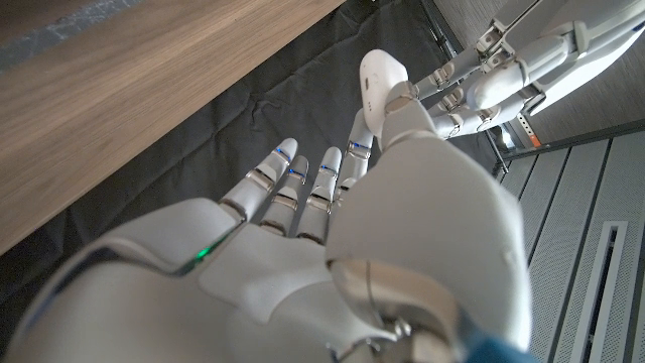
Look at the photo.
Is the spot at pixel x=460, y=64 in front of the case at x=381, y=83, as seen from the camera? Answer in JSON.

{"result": false}

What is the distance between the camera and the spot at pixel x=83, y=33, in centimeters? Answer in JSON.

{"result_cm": 20}

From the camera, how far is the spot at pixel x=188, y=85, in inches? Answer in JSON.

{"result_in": 14}

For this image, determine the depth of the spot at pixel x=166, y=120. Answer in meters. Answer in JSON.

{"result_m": 0.40}

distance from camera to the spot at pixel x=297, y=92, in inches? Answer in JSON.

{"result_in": 22}

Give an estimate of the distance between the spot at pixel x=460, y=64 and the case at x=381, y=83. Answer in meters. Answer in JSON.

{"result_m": 0.16}

